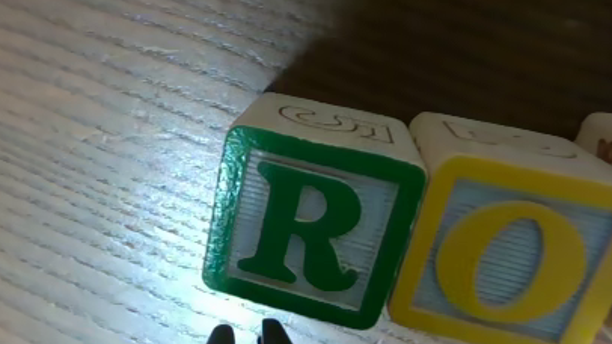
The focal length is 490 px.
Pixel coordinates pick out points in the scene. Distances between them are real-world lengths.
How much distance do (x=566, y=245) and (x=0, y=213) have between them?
0.122 m

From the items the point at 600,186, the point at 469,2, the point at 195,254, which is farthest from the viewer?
the point at 195,254

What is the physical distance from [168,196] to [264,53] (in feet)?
0.129

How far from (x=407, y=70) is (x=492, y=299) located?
0.045m

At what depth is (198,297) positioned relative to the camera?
118mm

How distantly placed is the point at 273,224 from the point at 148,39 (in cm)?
5.1

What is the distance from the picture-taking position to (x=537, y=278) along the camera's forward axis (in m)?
0.076

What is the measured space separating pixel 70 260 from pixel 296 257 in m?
0.072

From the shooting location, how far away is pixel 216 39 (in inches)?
3.90

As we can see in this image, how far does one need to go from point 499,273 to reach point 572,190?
0.050ft

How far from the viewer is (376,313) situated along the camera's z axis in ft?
0.262

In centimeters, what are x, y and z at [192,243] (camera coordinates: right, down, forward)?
(-2.7, 1.7, 11.4)

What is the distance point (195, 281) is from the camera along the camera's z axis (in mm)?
117

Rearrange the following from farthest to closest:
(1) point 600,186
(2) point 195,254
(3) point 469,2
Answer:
(2) point 195,254 > (3) point 469,2 > (1) point 600,186

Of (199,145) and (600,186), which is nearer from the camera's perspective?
(600,186)

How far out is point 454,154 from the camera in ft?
0.238

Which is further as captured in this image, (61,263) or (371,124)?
(61,263)

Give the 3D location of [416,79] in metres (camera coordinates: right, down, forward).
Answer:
(0.021, -0.018, 0.099)

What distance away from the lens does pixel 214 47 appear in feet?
0.326

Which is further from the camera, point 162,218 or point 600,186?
point 162,218

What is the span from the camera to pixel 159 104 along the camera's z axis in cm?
10.4

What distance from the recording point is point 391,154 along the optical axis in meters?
0.074

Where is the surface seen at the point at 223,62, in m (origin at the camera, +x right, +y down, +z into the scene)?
(-0.017, -0.023, 0.100)
